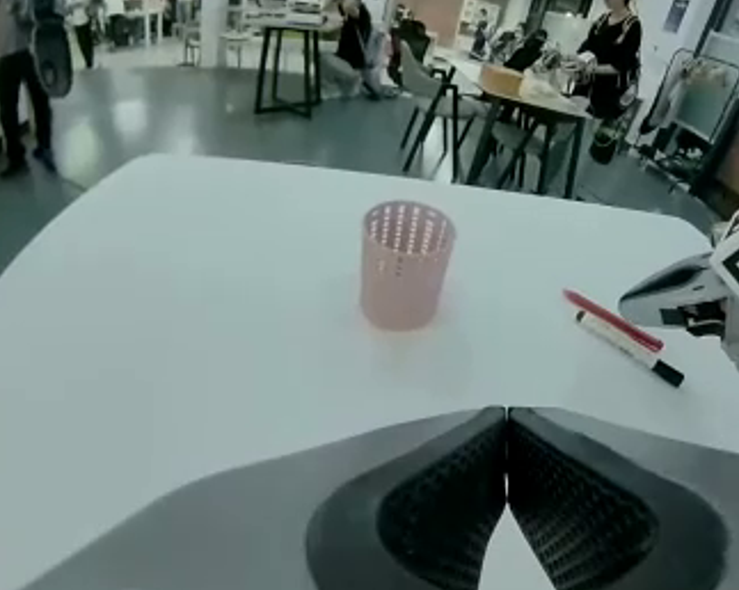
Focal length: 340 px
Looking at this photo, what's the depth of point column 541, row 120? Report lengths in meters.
1.472
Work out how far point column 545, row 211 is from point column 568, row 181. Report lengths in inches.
55.9
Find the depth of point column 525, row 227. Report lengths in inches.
19.7
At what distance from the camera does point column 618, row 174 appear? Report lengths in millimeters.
2789
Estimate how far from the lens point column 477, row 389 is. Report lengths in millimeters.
302
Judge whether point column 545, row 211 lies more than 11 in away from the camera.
yes
